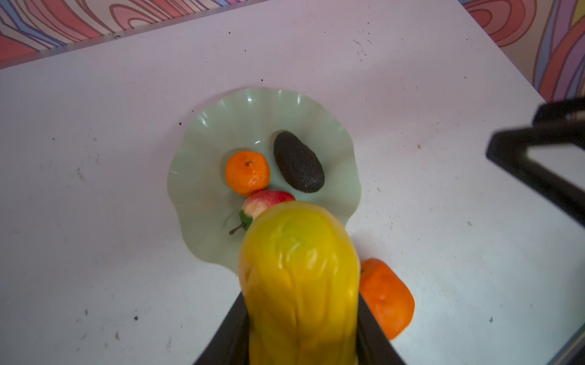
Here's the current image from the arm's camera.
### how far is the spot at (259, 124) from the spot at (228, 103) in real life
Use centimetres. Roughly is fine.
Approximately 5 centimetres

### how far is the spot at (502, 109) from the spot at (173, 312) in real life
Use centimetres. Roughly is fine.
Approximately 64 centimetres

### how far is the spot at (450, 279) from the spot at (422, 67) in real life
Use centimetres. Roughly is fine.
Approximately 36 centimetres

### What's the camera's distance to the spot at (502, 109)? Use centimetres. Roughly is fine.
Approximately 40 centimetres

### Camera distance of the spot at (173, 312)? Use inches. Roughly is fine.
Approximately 10 inches

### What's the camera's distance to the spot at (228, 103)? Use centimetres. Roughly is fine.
Approximately 27 centimetres

